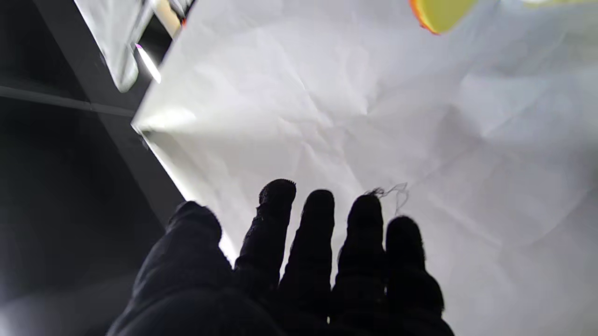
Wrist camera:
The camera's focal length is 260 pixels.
viewer distance to point (54, 279) - 2.08 m
point (255, 38) depth value - 0.82 m
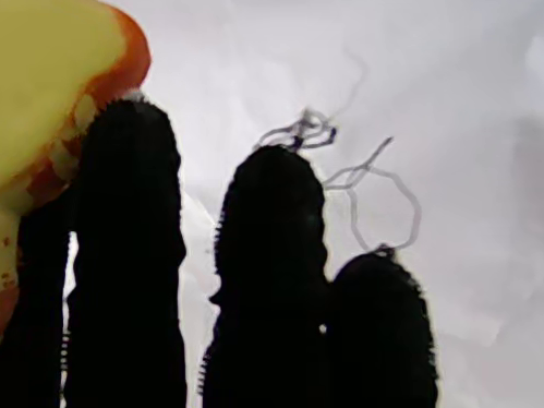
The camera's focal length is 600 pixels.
viewer distance to point (355, 143) - 0.80 m
point (221, 98) depth value - 0.80 m
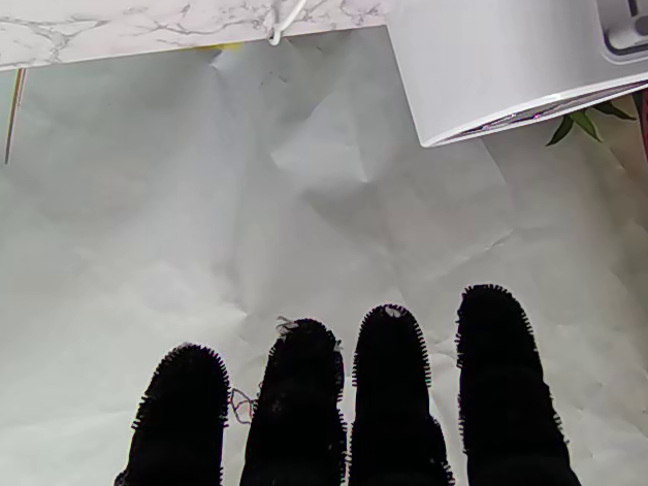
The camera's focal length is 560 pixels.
viewer distance to point (329, 257) - 0.97 m
point (376, 101) depth value - 1.01 m
